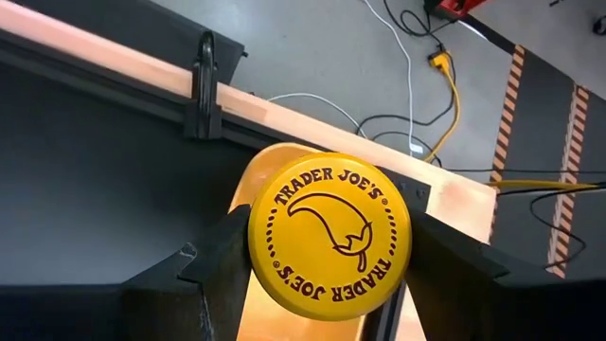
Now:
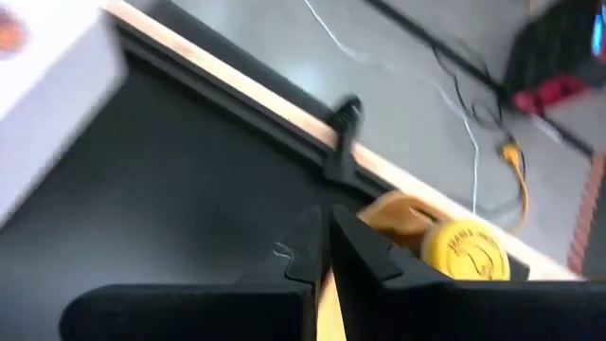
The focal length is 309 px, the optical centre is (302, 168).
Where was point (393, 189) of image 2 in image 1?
[275, 133]
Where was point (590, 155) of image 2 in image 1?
[511, 51]
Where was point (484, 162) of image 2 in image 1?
[417, 74]
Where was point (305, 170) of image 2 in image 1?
[167, 130]
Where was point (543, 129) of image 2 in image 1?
[469, 31]
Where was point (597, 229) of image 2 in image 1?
[518, 121]
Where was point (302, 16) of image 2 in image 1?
out of view
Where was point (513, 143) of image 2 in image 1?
[443, 50]
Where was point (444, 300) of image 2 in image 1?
on the gripper
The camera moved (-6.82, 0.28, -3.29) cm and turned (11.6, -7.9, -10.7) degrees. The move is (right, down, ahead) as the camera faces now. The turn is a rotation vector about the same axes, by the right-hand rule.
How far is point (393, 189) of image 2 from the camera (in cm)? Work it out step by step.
In image 1: (275, 133)
Lens distortion: small
With the camera's turn undone = (275, 133) rotated by (-11.6, 7.9, 10.7) degrees = (319, 195)
Shift in x = 319 - 393 = -74 px
Pixels from centre = 319 - 302 = 17 px
Depth = (focal length × move right - pixels from centre × move ahead) / shift = (309 × (-6.82) - 17 × (-3.29)) / (-74) = (-2107.38 - (-55.93)) / (-74) = -2051.45 / (-74) = 27.7 cm
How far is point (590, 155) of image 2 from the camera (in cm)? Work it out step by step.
In image 1: (511, 51)
Lens distortion: small
With the camera's turn undone = (511, 51) rotated by (-11.6, 7.9, 10.7) degrees = (583, 156)
Shift in x = 583 - 590 = -7 px, too small to triangulate
Estimated depth ≈ 151.0 cm
